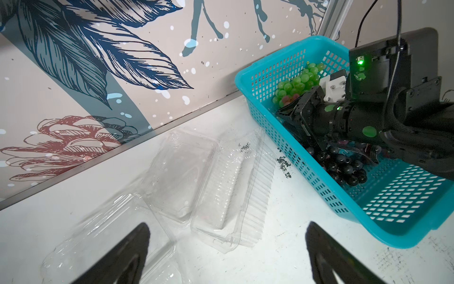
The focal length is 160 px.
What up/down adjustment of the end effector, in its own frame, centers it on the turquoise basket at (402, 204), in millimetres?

97 millimeters down

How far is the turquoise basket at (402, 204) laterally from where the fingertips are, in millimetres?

258 millimeters to the right

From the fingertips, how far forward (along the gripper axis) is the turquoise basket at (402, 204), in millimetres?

104 millimeters

